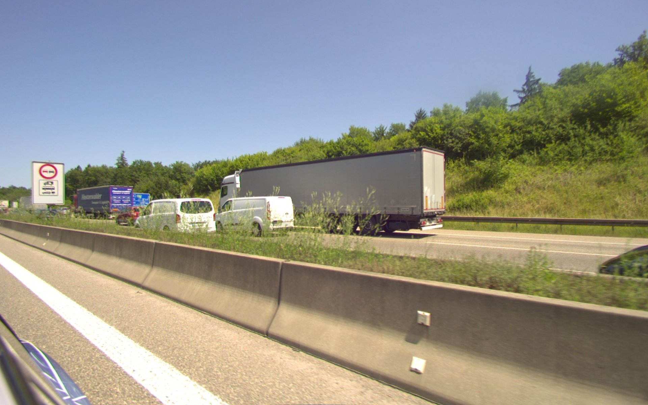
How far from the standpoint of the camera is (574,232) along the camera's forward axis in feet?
54.2

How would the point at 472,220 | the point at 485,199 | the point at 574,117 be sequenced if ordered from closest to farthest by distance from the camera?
1. the point at 472,220
2. the point at 485,199
3. the point at 574,117

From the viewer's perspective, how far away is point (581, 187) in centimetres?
2097

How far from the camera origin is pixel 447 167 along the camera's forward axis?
49.3 feet

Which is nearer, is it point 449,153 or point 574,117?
point 449,153

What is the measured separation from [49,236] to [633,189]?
92.5 feet

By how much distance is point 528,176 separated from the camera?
23.7 m

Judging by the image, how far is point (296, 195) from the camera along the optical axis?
65.1 feet

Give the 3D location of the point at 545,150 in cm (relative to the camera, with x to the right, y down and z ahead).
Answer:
(1581, -360, 2428)

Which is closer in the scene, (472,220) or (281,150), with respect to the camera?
(472,220)

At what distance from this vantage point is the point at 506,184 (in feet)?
78.1

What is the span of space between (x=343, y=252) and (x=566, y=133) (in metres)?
22.2

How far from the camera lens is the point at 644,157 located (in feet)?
68.7

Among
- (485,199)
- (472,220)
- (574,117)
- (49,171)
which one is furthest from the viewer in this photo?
(574,117)

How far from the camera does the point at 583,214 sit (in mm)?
19310

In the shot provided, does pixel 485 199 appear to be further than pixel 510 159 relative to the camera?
No

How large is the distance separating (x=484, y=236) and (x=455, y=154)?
160 inches

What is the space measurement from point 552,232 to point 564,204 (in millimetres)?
4344

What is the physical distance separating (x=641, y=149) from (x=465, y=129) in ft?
38.3

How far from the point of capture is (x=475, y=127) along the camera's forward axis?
2966cm

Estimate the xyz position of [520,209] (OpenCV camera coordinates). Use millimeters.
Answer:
(12520, 433, 21734)

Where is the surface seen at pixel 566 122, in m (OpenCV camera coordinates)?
(17.63, -5.64, 24.72)

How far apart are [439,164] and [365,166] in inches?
143
